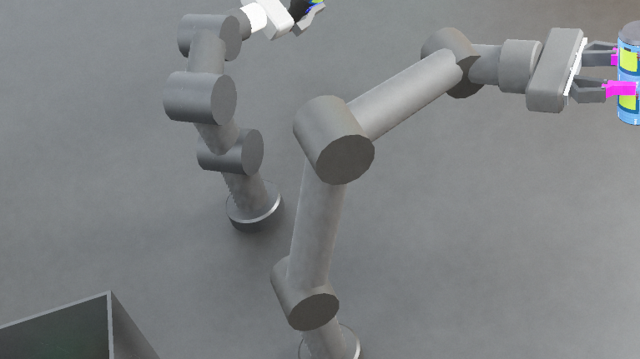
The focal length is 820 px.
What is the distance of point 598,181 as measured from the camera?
4.336 feet

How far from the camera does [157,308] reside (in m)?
1.353

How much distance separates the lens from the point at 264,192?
1.399 metres

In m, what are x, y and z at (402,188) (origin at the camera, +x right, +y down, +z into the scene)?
(0.142, 0.016, 1.408)

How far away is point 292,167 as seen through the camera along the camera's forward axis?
4.938ft

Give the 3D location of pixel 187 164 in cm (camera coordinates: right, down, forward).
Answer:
(-25.4, -2.9, 157.5)

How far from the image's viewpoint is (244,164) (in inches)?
51.05

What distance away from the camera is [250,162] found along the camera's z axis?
1316 mm

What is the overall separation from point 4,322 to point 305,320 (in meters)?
0.631

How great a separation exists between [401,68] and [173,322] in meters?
0.671

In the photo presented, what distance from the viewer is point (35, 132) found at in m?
1.753

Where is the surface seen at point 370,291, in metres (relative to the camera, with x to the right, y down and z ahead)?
(0.080, 0.176, 1.278)

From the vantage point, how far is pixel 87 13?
6.665ft

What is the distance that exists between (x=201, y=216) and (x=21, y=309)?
345 millimetres

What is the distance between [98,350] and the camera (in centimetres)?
118.3
